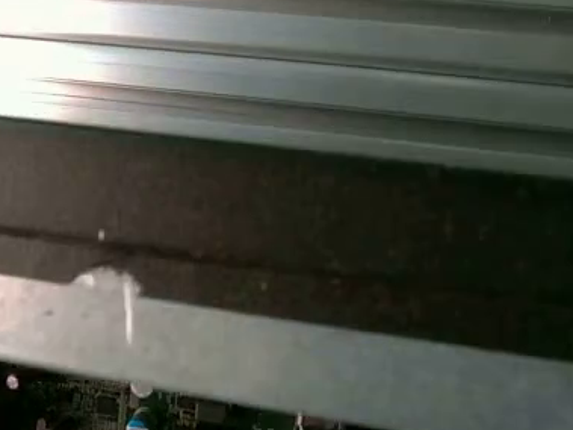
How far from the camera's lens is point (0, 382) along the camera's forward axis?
197 millimetres

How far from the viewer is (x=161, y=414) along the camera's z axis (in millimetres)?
200

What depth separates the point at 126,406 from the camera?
0.201 metres

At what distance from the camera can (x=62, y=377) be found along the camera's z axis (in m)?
0.201
